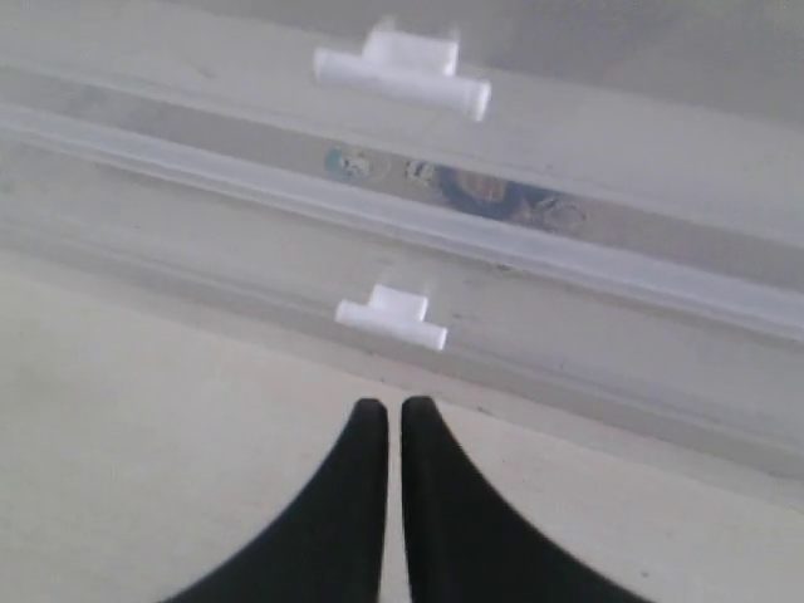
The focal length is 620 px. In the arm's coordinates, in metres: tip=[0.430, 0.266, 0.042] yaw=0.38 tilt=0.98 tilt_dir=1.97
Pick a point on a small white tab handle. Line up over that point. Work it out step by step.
Small white tab handle: at (395, 313)
Where the gripper would land: (397, 520)
Offset right in the picture ≈ 0.000 m
Offset up in the picture ≈ 0.042 m
Picture right, in the arm's axes = (cos(yaw), sin(yaw)) = (cos(0.38), sin(0.38)) = (0.929, 0.371)
Picture up, in the arm's axes = (-sin(yaw), cos(yaw)) = (-0.371, 0.929)
Move = offset right · picture right + offset up · picture up = 0.000 · (0.929, 0.371) + 0.042 · (-0.371, 0.929) = (-0.016, 0.039) m
Target = tip + move = (0.430, 0.266) + (-0.016, 0.039) = (0.414, 0.305) m
Distance to move = √((-0.016)² + 0.039²) = 0.042 m
Lined up already (within 0.02 m)? 0.042 ≥ 0.02, so no
